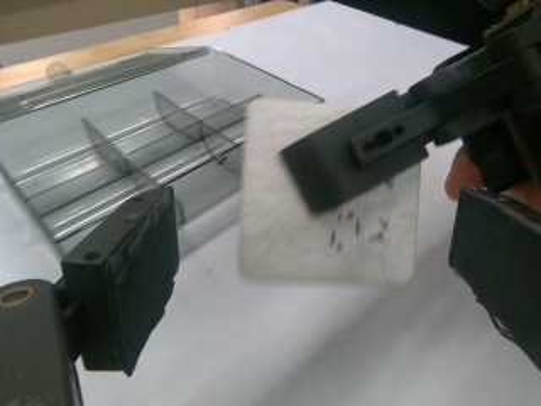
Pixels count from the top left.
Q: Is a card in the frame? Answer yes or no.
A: yes
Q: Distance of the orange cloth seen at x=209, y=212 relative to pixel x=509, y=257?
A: orange cloth not found
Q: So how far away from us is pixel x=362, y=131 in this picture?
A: approximately 10.4 cm
